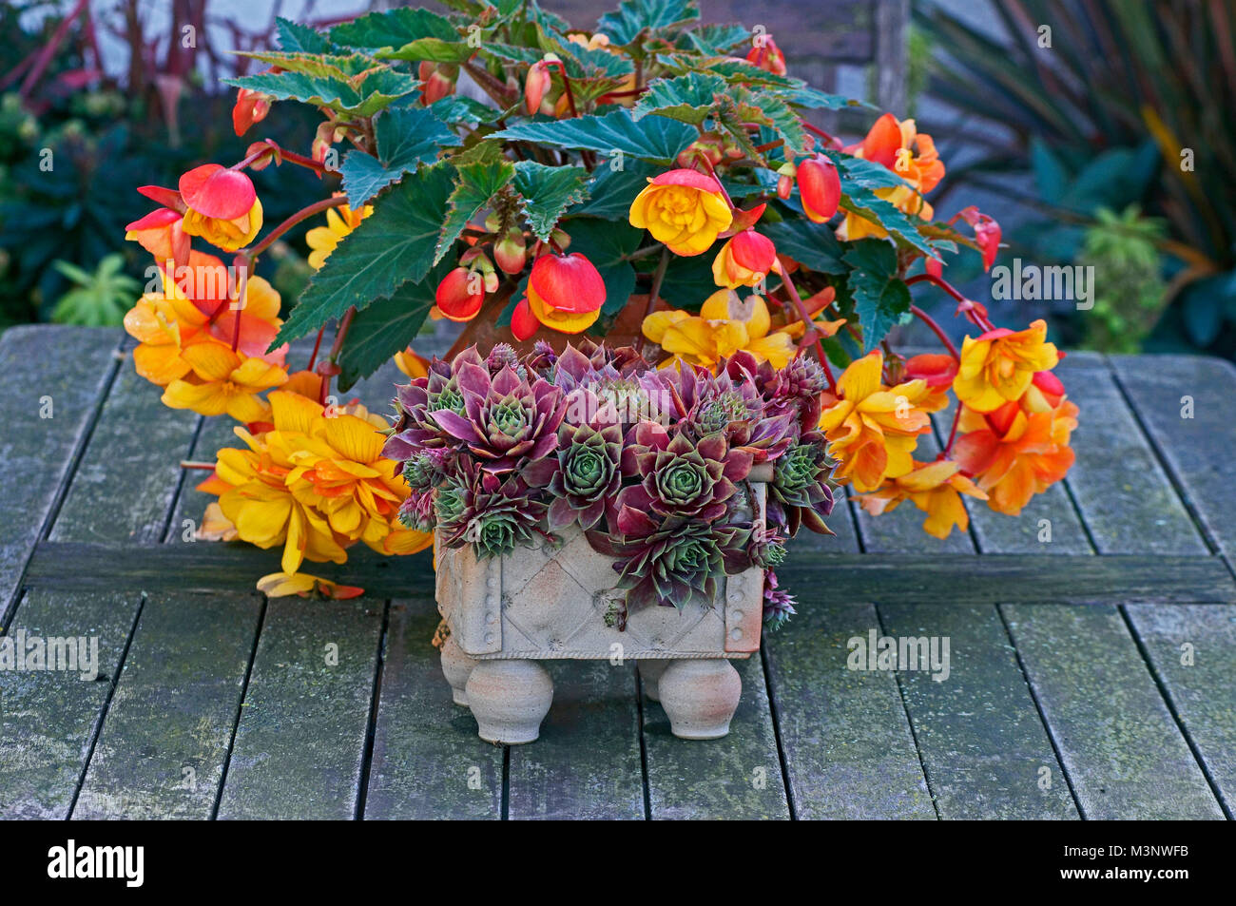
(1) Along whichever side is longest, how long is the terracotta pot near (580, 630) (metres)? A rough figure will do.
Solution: About 0.2 m.
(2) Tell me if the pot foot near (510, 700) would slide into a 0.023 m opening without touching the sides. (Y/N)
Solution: N
